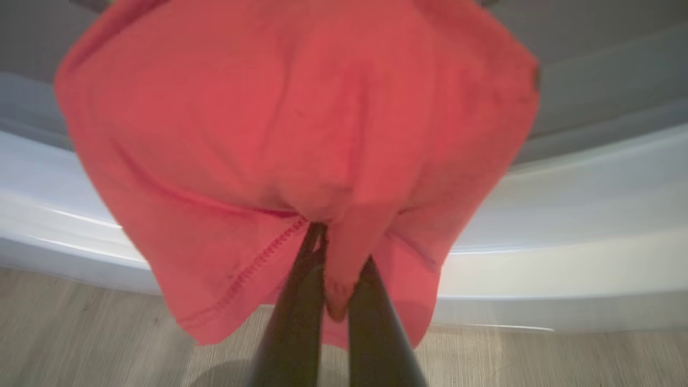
What depth would a depth sensor at the camera report for the spot at (589, 267)? Use a full sentence. Along the camera's viewing axis, the spot at (589, 267) is 0.101 m out.
What depth would a depth sensor at the camera report for the spot at (192, 356)? Use a full sentence. Along the camera's viewing axis, the spot at (192, 356) is 0.337 m out.
What depth would a depth sensor at the camera report for the spot at (622, 278)? Use a full sentence. Along the camera's viewing axis, the spot at (622, 278) is 0.097 m out.
What depth would a depth sensor at the camera report for the spot at (518, 365)? Use a full sentence. Along the camera's viewing axis, the spot at (518, 365) is 0.340 m out.
What depth would a depth sensor at the camera report for the spot at (439, 366)? Use a full sentence. Along the camera's viewing axis, the spot at (439, 366) is 0.339 m out.
What depth would a depth sensor at the camera report for the spot at (447, 285)? Use a full sentence. Along the camera's viewing axis, the spot at (447, 285) is 0.132 m out.
Camera-to-spot at (150, 323) range? Tell me briefly. The depth of the spot at (150, 323) is 0.351 m.
